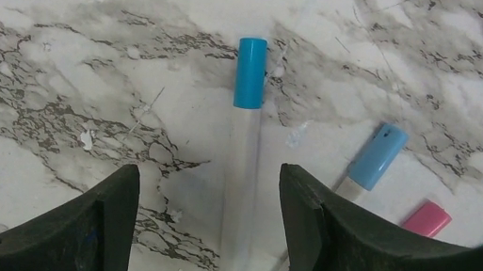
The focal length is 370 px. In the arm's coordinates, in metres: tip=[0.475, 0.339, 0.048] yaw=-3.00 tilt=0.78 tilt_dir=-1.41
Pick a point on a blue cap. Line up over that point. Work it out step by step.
Blue cap: pixel (253, 48)
Where the gripper would land: (212, 158)
Offset right in the image ≈ 0.018 m
Offset up in the image ≈ 0.050 m
Image right, in the arm's axes = (cos(yaw), sin(yaw)) = (cos(-3.00), sin(-3.00)) = (-0.990, -0.141)
Image up, in the arm's axes = (-sin(yaw), cos(yaw)) = (0.141, -0.990)
Move = offset right × image right + offset up × image up = 0.018 × (-0.990, -0.141) + 0.050 × (0.141, -0.990) = (-0.011, -0.052) m
Goal = tip + move = (0.475, 0.339) + (-0.011, -0.052) = (0.464, 0.287) m
Length of the move = √((-0.011)² + (-0.052)²) = 0.053 m
Lined up before the move (within 0.02 m)? 0.053 ≥ 0.02, so no
